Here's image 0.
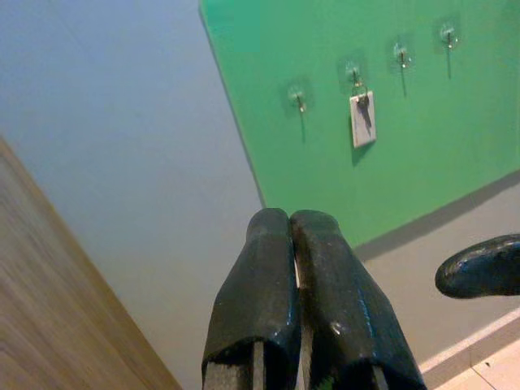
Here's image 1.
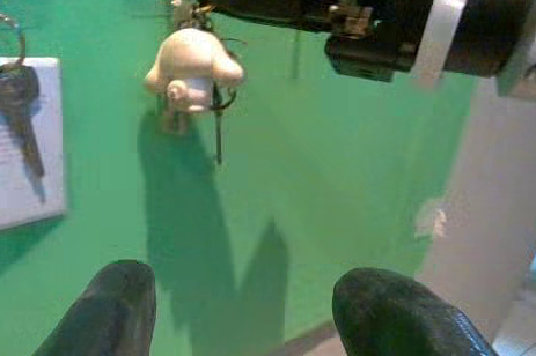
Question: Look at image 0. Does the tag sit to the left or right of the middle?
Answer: Right.

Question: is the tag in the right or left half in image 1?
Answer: Left.

